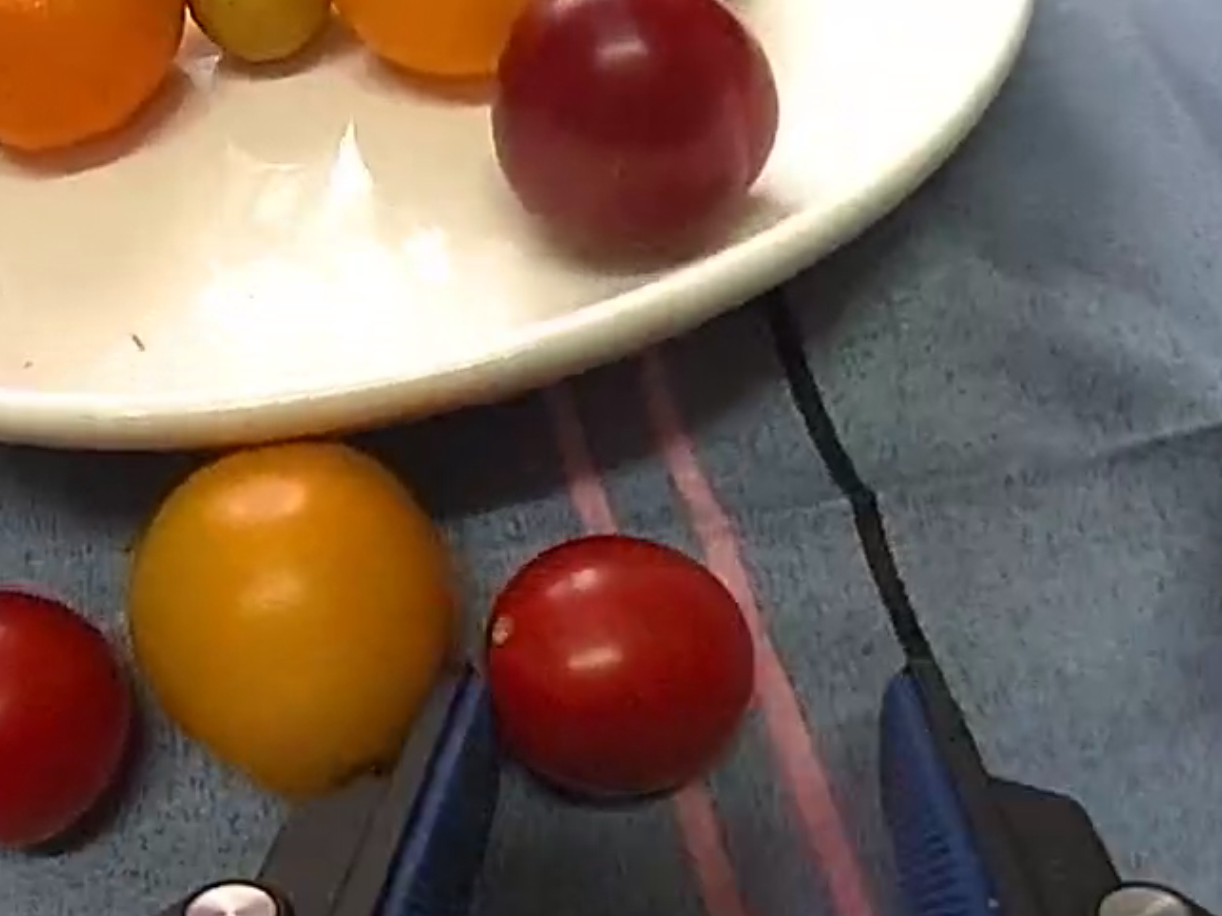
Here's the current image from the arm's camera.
**Question:** Is the claim 'the white oval plate at pixel [287, 251] is not on the left side of the photo' correct?
**Answer:** no

**Question:** Would the NumPy slice img[:, :img.shape[1] // 2] include the part of the white oval plate at pixel [287, 251]?
**Answer:** yes

